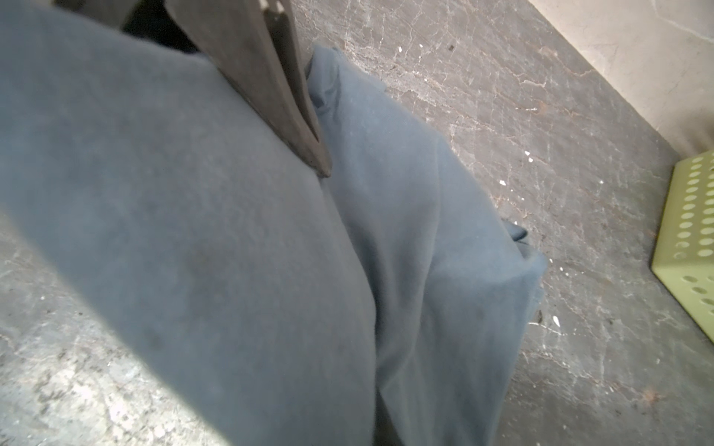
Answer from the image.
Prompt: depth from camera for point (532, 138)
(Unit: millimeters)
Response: 267

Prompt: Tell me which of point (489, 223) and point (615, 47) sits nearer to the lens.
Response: point (489, 223)

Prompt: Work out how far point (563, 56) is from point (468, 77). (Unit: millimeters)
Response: 178

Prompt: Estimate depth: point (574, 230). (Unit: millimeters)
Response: 253

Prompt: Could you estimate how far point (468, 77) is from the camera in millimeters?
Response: 259

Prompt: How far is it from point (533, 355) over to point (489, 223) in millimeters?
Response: 106

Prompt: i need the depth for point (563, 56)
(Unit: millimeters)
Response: 322

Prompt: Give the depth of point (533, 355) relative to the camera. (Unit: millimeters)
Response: 203

